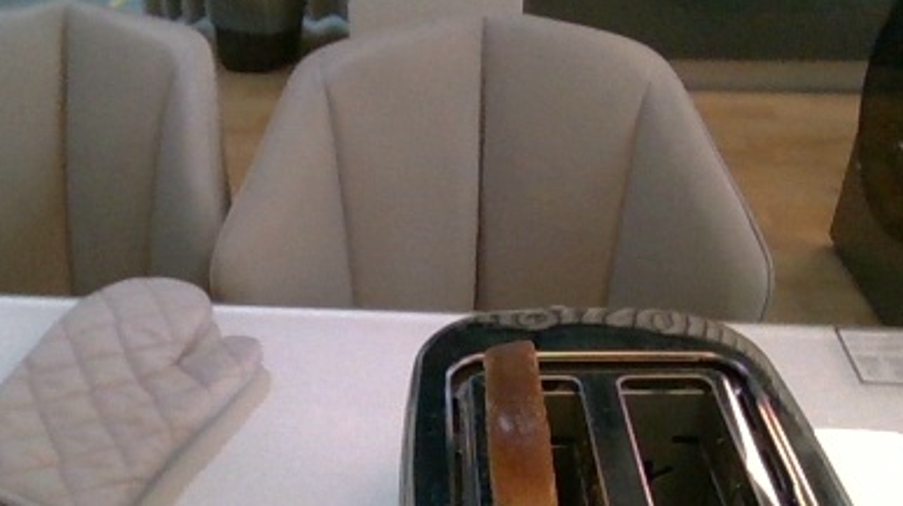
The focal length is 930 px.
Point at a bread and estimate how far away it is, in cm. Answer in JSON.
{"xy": [521, 465], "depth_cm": 29.9}
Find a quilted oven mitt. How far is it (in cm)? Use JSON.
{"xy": [131, 371], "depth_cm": 66.4}
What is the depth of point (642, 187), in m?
0.872
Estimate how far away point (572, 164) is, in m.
0.884
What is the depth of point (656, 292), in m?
0.870
